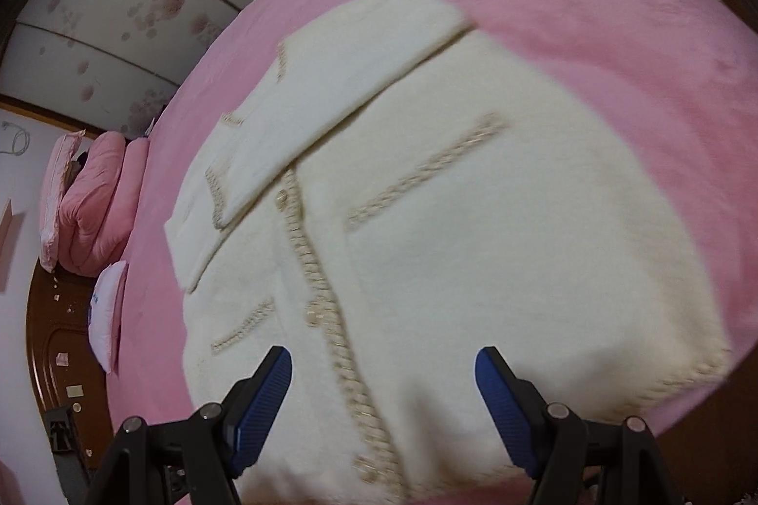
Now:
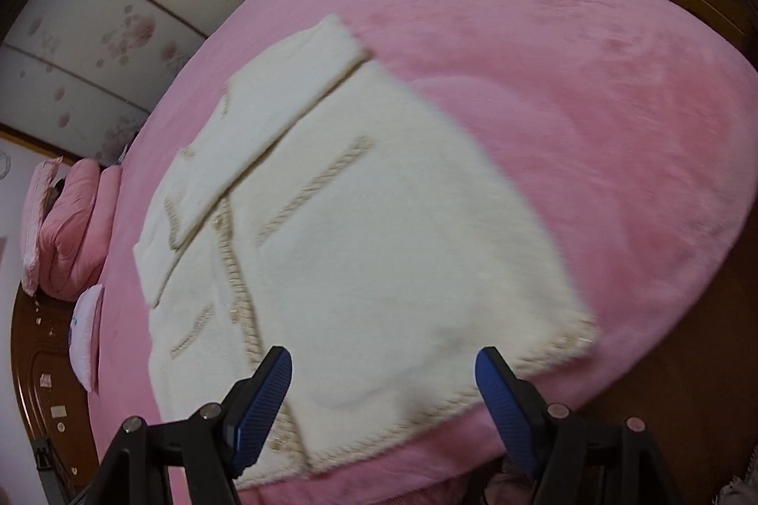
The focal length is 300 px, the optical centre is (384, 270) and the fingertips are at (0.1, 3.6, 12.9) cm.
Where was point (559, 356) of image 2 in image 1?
[698, 381]
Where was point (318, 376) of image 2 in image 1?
[438, 400]
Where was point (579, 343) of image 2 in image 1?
[720, 370]
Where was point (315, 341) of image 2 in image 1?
[435, 358]
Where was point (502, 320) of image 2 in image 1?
[651, 343]
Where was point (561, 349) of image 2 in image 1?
[703, 375]
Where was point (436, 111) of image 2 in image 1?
[576, 98]
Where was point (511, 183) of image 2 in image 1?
[660, 196]
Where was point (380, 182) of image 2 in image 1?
[522, 170]
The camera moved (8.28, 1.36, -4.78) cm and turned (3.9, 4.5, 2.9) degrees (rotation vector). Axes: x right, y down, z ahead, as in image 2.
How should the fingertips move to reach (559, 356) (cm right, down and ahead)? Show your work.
In image 1: (698, 381)
Lens distortion: too large to triangulate
Estimated depth ≈ 15.1 cm
Right of the camera ≈ 10.4 cm
Down from the camera ≈ 5.1 cm
From the fingertips = (right, down, depth) − fingertips = (10.4, 5.1, 15.1) − (0.1, 3.6, 12.9) = (10.3, 1.5, 2.2) cm
Would the fingertips close on that exact spot? no
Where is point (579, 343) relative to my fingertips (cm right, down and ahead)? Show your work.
In image 1: (720, 370)
Lens distortion: too large to triangulate
Estimated depth ≈ 14.4 cm
Right of the camera ≈ 11.4 cm
Down from the camera ≈ 4.3 cm
From the fingertips = (right, down, depth) − fingertips = (11.4, 4.3, 14.4) − (0.1, 3.6, 12.9) = (11.3, 0.7, 1.5) cm
Would the fingertips close on that exact spot? no
